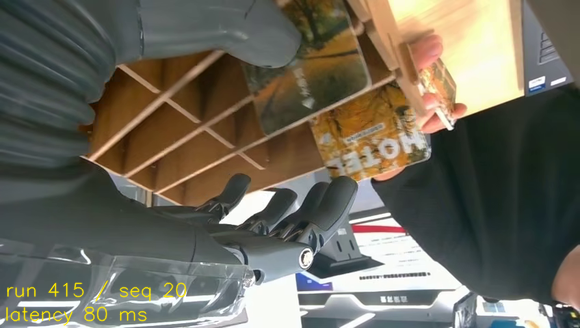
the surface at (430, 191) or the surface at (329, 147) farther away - the surface at (430, 191)
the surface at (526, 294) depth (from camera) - 22 in
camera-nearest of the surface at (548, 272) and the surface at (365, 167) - the surface at (365, 167)
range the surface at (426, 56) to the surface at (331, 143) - 9 in
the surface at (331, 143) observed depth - 7 in
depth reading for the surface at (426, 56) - 13 in
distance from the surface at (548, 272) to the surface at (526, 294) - 2 in
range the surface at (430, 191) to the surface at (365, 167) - 20 in
